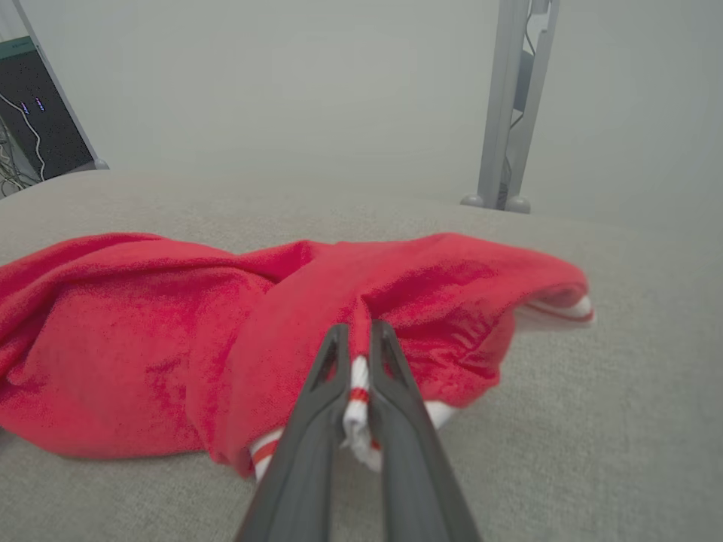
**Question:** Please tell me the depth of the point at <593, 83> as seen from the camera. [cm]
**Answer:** ~50.4 centimeters

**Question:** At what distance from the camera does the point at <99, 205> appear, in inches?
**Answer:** ~16.6 inches

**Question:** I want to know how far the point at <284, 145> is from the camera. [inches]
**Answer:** ~29.2 inches

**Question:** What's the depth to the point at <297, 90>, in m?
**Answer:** ~0.666 meters

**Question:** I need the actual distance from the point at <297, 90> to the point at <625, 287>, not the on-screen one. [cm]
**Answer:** ~60.2 centimeters

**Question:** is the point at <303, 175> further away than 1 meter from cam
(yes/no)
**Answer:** no

